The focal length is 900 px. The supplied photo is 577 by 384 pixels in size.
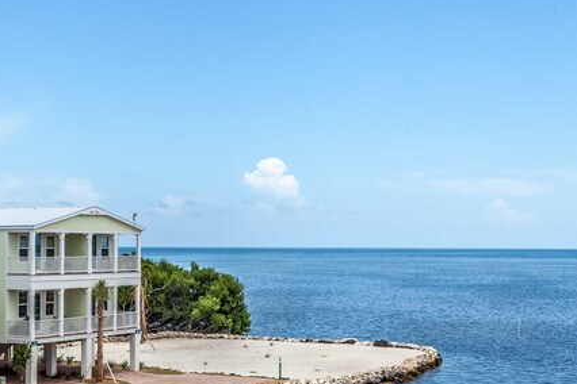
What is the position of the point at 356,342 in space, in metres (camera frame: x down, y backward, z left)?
(11.74, -70.08, -5.30)

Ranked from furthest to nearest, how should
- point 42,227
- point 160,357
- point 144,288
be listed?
point 144,288 > point 160,357 > point 42,227

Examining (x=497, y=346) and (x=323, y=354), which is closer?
(x=323, y=354)

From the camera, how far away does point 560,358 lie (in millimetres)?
71050

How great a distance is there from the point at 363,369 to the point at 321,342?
46.8ft

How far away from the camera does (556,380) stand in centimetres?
5939

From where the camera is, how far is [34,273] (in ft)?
144

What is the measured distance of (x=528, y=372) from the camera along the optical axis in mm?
63221

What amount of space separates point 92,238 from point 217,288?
2951cm

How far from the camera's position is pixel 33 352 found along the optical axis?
141ft

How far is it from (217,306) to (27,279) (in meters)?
33.5

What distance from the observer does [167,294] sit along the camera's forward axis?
7766 cm

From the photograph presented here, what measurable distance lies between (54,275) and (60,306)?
5.53 ft

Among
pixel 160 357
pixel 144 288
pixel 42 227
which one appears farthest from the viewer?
pixel 144 288

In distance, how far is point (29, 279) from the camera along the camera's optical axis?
4377 centimetres

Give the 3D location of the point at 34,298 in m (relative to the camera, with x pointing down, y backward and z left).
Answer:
(5.35, -44.51, 12.77)

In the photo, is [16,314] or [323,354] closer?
[16,314]

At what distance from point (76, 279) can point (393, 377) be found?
817 inches

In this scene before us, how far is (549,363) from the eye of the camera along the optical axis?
68.5 metres

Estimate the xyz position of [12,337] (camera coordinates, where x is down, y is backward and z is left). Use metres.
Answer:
(7.22, -43.76, 13.66)

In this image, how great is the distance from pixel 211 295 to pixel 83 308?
29.1 metres

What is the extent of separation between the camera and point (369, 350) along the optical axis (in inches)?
2553

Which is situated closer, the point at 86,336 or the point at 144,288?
the point at 86,336
